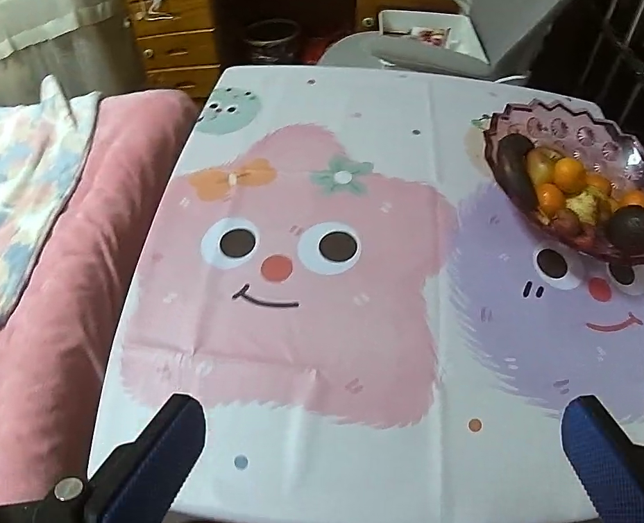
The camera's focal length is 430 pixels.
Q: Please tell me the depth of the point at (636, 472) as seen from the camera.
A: 62mm.
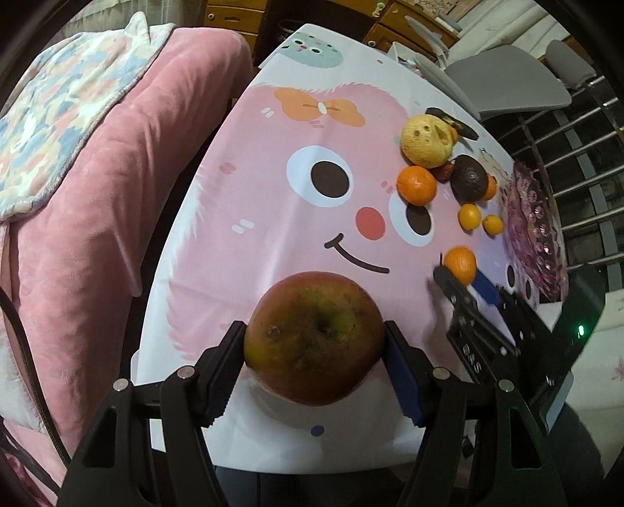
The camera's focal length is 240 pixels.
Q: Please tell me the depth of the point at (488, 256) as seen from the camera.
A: 293mm.
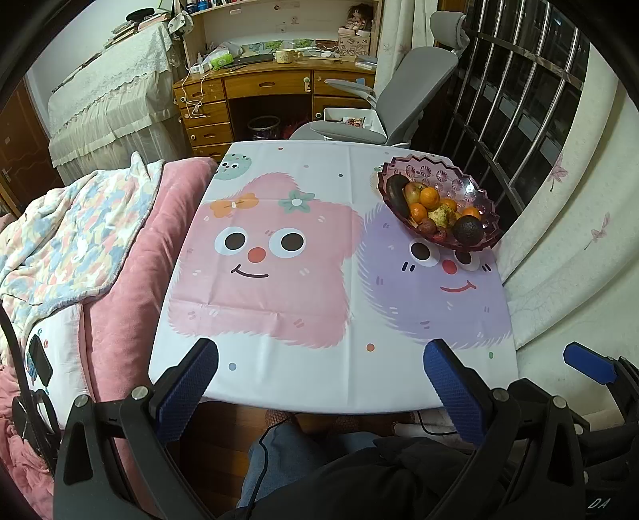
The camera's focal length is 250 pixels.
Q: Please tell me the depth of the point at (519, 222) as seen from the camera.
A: 350mm.
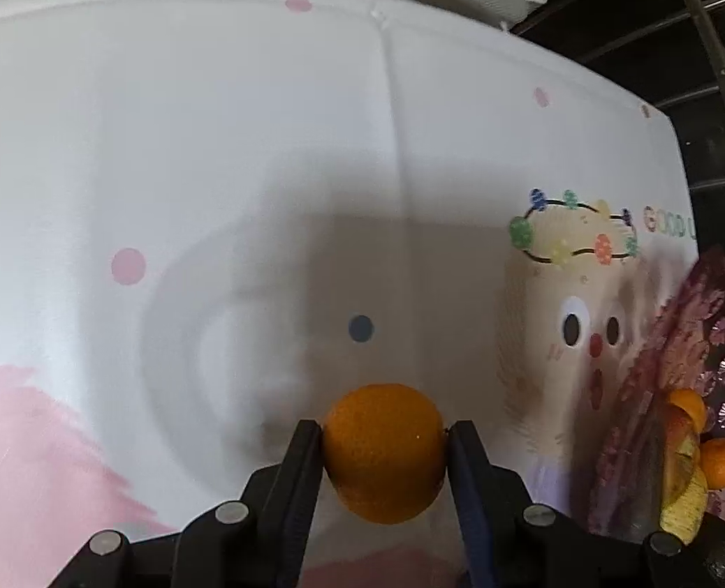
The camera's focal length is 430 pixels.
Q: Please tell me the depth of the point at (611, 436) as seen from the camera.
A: 169mm.
